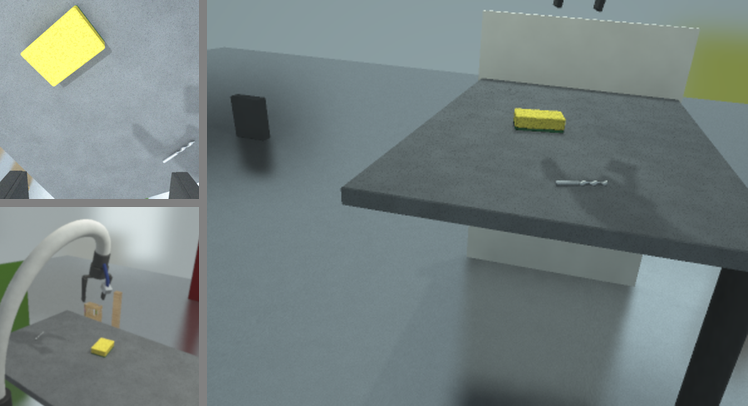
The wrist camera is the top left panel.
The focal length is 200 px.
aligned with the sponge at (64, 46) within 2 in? nope
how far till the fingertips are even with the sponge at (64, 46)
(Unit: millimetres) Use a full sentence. Counting only the direction the gripper points, the sponge at (64, 46) is ahead of the jaw tips by 207 mm.
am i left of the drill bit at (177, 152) yep
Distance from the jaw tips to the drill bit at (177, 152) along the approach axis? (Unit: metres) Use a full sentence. Along the gripper's pointing direction, the drill bit at (177, 152) lies ahead of the fingertips by 0.304 m.
